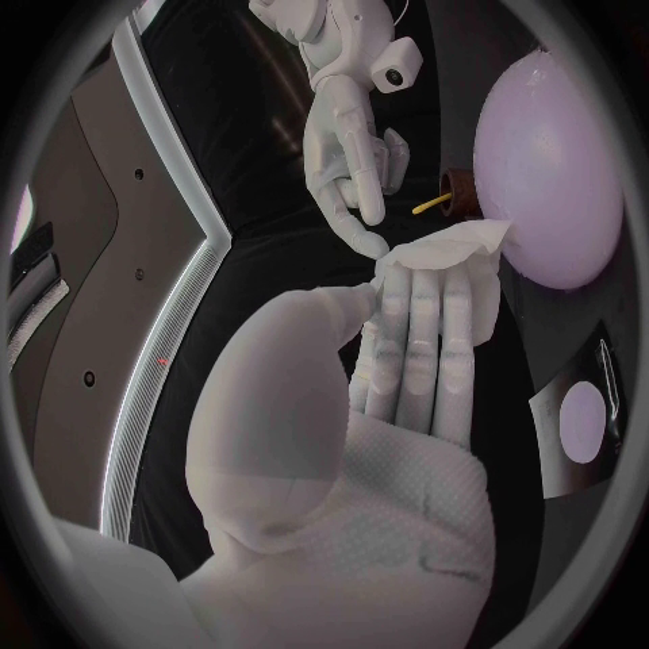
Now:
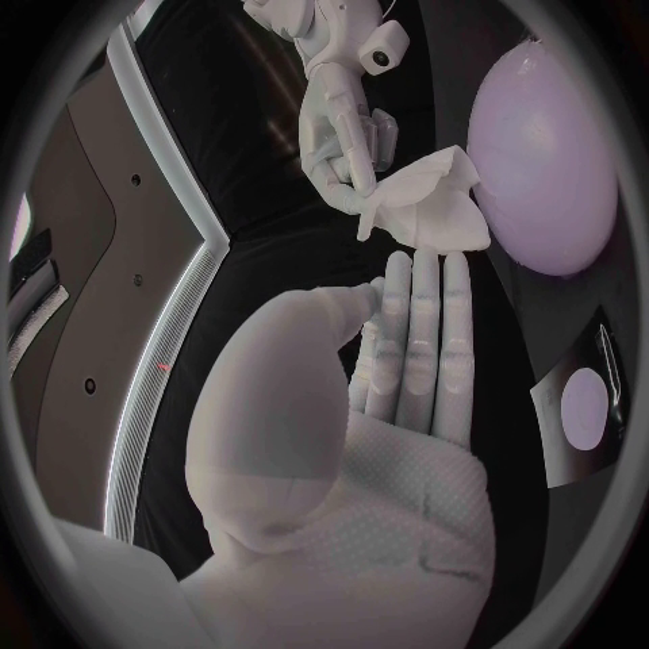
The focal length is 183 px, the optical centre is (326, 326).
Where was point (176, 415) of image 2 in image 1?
[175, 410]
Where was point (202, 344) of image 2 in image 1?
[202, 340]
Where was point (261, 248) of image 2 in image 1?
[263, 246]
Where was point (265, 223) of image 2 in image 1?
[268, 222]
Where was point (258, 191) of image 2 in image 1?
[261, 189]
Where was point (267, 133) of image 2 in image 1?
[271, 131]
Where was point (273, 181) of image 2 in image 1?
[276, 180]
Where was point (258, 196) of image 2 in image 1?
[261, 194]
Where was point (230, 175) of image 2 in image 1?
[233, 172]
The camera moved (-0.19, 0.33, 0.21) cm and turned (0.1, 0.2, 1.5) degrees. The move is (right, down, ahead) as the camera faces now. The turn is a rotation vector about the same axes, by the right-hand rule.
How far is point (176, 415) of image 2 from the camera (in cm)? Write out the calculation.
Match in image 1: (175, 410)
Lens distortion: too large to triangulate
Depth by eye ≈ 84.9 cm
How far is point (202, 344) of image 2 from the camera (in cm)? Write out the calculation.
Match in image 1: (202, 340)
Lens distortion: too large to triangulate
Depth by eye ≈ 103.8 cm
